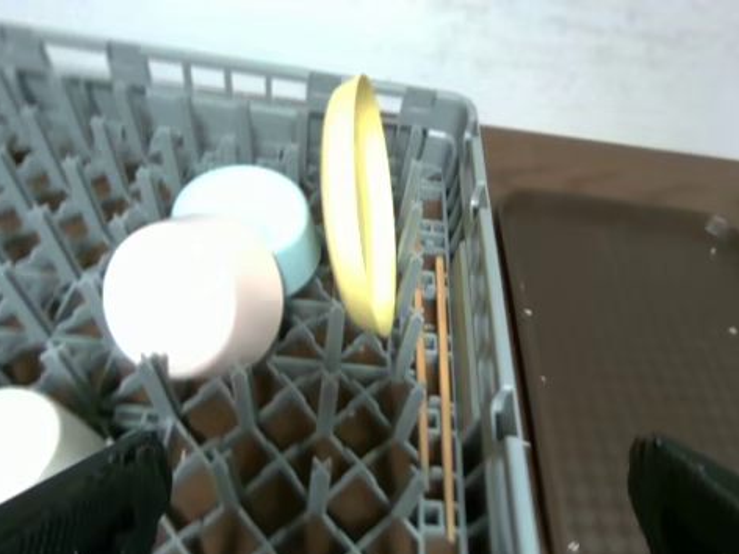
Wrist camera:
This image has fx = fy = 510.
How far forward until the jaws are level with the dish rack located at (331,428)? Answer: Looks like 21.0 cm.
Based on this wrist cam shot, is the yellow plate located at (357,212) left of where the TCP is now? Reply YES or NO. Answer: YES
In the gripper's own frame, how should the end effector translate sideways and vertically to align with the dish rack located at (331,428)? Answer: You'd move 4.5 cm left and 18.1 cm down.
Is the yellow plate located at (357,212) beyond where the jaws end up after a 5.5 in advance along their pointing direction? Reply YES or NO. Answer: YES
